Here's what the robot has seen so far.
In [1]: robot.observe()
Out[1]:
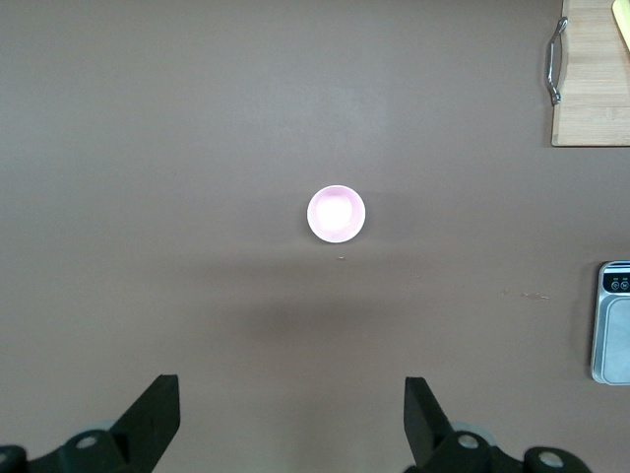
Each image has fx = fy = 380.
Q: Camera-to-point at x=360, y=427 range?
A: about 64.4 cm
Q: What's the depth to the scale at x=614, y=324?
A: about 58.3 cm
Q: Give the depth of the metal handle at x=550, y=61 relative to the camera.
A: about 54.8 cm
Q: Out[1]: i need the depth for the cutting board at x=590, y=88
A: about 54.9 cm
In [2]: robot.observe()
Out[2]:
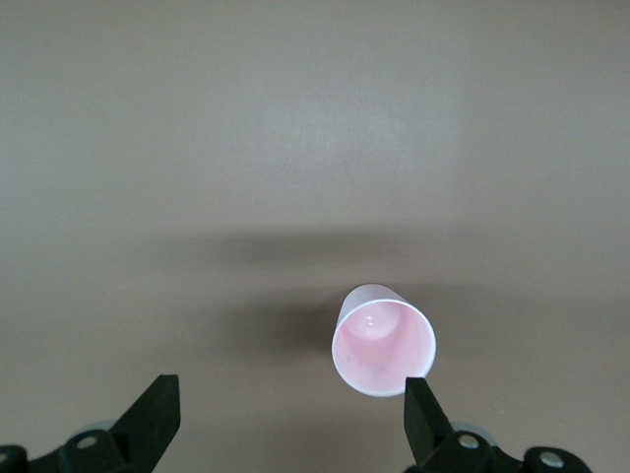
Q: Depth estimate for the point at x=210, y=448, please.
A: about 38.6 cm
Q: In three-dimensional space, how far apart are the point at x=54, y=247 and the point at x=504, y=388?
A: about 45.6 cm
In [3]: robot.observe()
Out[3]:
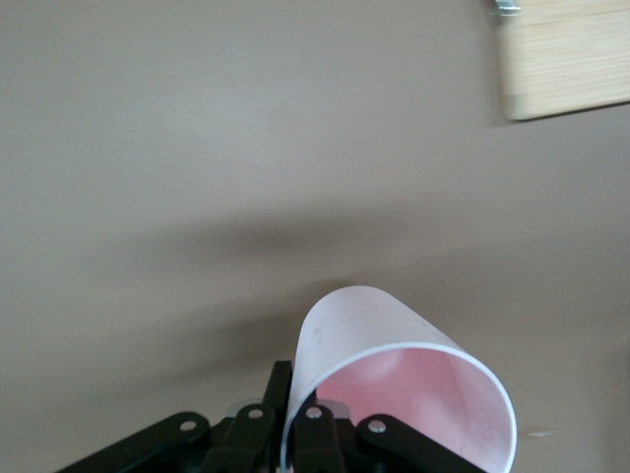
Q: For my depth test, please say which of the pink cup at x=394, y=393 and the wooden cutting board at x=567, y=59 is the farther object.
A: the wooden cutting board
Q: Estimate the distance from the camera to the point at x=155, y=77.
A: about 22.2 cm
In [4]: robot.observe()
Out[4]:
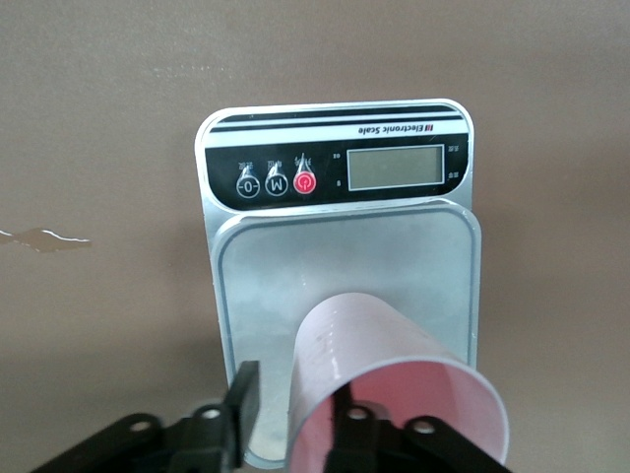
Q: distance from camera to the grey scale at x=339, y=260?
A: about 19.8 cm
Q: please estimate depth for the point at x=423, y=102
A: about 20.1 cm
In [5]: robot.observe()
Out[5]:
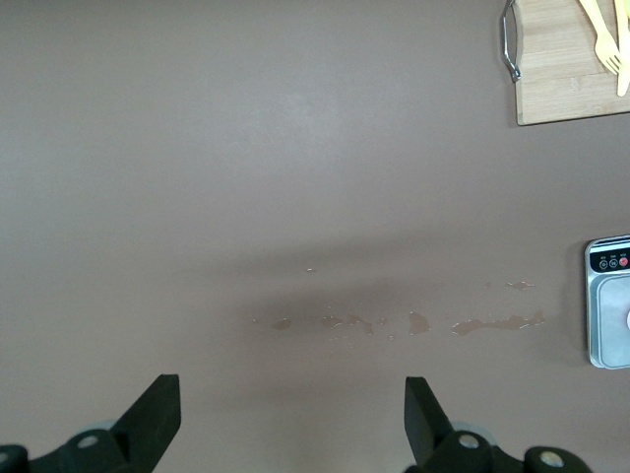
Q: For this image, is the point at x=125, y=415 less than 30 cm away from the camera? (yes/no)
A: yes
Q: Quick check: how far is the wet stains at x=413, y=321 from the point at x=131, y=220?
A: about 44.8 cm
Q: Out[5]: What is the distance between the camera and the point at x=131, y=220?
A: about 55.5 cm
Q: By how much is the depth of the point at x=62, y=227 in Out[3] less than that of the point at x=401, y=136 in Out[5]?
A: 30.9 cm
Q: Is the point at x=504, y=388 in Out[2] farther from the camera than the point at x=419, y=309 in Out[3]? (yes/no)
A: yes
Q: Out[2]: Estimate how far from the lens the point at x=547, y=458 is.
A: about 9.5 cm
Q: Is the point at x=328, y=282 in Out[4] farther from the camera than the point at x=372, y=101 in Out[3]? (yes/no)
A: no
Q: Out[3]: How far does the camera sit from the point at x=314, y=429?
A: about 10.9 cm
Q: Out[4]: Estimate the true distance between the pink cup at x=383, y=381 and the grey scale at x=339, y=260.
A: about 6.3 cm
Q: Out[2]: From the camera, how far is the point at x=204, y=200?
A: about 34.9 cm
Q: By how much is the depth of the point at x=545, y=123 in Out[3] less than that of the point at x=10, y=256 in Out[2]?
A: 10.1 cm
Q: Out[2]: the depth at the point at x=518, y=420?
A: about 38.0 cm
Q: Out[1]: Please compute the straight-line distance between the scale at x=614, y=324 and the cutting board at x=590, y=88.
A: about 35.8 cm
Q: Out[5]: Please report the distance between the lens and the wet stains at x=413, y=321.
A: about 58.5 cm
